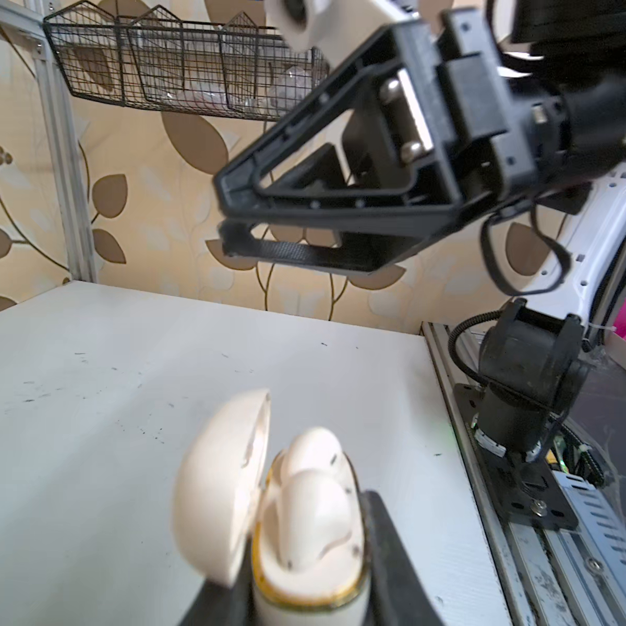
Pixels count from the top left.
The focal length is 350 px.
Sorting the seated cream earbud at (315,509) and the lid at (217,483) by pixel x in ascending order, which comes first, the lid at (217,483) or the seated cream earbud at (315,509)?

The lid.

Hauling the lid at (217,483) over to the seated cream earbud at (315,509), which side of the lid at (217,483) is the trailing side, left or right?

Left.

